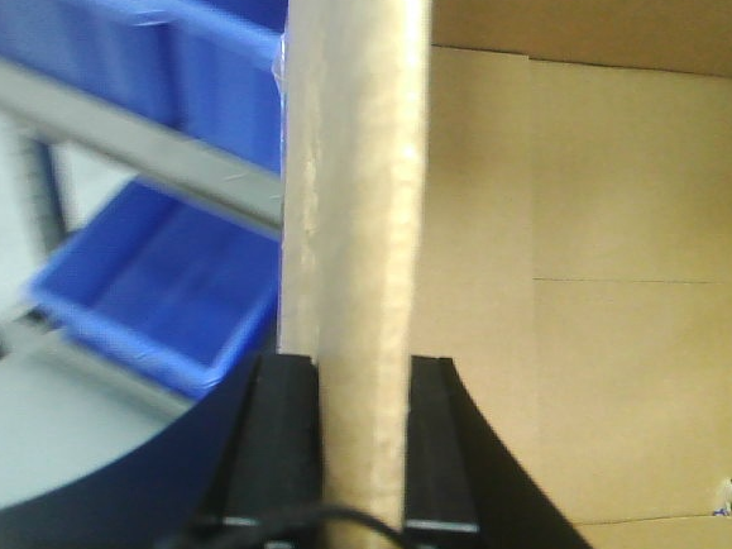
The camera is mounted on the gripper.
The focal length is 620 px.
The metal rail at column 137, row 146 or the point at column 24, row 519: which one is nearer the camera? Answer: The point at column 24, row 519.
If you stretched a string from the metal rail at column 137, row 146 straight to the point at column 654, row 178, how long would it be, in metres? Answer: 0.544m.
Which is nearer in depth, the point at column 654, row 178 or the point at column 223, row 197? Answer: The point at column 654, row 178.
